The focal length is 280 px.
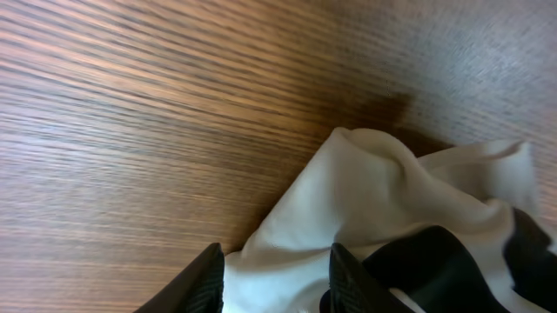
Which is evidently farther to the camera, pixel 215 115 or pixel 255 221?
pixel 255 221

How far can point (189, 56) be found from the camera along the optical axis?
0.305 ft

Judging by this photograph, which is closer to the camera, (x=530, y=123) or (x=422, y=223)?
(x=422, y=223)

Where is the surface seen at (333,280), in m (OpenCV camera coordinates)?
(0.017, 0.038, 0.086)

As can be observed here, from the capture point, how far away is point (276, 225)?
0.387 ft

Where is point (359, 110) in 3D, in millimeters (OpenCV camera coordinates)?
(32, -19, 114)

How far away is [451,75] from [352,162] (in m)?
0.056

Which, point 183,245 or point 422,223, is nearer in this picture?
point 422,223

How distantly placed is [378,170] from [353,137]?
1.5 cm

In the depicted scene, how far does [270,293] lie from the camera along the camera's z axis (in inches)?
4.57

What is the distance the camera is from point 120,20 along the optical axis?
0.277 ft

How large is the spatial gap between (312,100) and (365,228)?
0.052m

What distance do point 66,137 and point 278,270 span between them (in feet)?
0.307

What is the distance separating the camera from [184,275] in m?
0.070

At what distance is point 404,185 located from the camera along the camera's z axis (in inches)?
4.10

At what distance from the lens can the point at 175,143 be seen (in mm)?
109

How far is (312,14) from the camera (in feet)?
0.303

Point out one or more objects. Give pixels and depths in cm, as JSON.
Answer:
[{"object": "shirt", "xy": [382, 200], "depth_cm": 10.5}]
